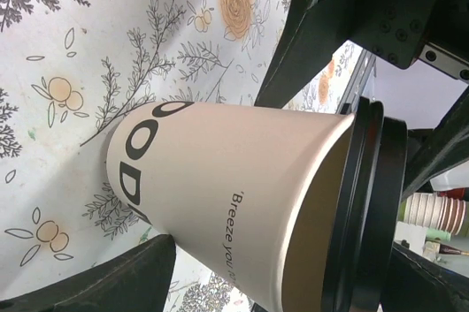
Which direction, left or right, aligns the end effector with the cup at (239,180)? Should be left.
